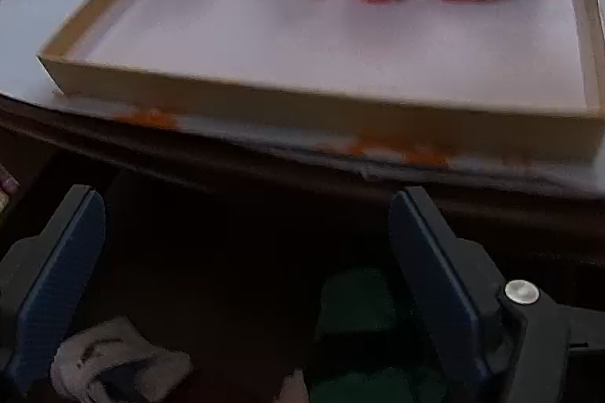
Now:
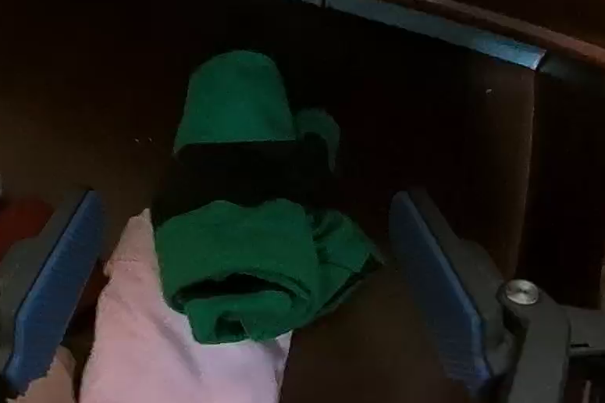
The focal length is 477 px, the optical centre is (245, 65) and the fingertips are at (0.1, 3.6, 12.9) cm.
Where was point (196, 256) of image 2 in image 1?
out of view
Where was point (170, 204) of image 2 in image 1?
[316, 373]
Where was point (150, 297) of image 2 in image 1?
out of view
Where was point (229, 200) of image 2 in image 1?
[357, 371]
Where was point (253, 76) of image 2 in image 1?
[367, 284]
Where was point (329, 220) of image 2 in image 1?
[420, 374]
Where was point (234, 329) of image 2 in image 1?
out of view
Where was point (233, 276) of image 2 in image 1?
out of view
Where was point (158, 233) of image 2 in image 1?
[311, 393]
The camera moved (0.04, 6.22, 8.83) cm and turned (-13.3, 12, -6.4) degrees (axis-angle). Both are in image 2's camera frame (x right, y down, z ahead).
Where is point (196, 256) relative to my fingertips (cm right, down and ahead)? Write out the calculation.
Same point in image 1: out of view, so can't triangulate
Estimated depth ≈ 14.4 cm
Right of the camera ≈ -1.6 cm
Down from the camera ≈ 6.1 cm
Offset = (right, down, depth) − fingertips = (-1.6, 6.1, 14.4) − (0.1, 3.6, 12.9) = (-1.7, 2.5, 1.5) cm
Between the fingers? no
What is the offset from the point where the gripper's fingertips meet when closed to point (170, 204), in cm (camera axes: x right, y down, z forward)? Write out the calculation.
Same point in image 1: (316, 373)
Lens distortion: too large to triangulate
Estimated depth ≈ 16.2 cm
Right of the camera ≈ -2.6 cm
Down from the camera ≈ 4.9 cm
Offset = (right, down, depth) − fingertips = (-2.6, 4.9, 16.2) − (0.1, 3.6, 12.9) = (-2.7, 1.3, 3.3) cm
Between the fingers? no
